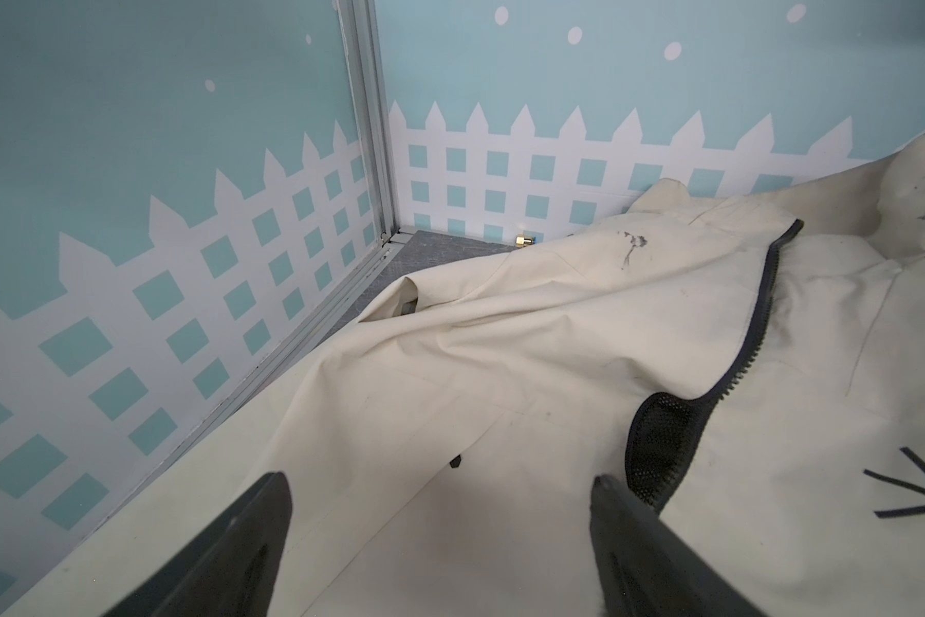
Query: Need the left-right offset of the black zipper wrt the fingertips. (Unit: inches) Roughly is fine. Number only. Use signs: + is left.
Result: -6
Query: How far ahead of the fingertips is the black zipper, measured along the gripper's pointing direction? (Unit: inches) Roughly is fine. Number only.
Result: 4
